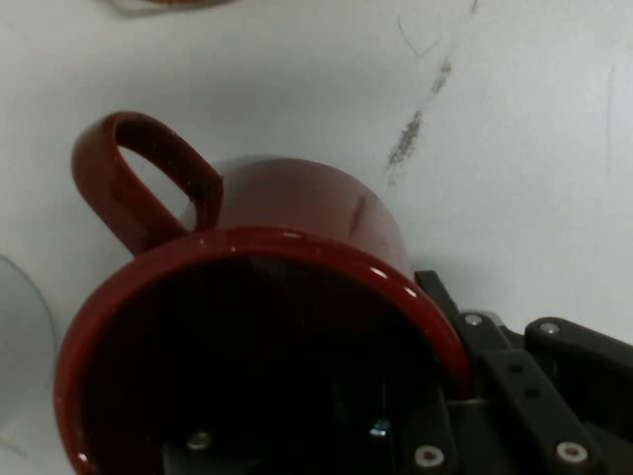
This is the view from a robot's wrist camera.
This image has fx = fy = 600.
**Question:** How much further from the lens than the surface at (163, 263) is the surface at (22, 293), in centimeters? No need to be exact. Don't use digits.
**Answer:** twelve centimetres

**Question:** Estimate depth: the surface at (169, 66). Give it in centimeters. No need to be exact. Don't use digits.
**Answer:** twenty-two centimetres

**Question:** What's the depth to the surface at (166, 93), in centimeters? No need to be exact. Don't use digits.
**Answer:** twenty-two centimetres

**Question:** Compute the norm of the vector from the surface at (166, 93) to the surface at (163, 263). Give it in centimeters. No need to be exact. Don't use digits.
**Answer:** twelve centimetres

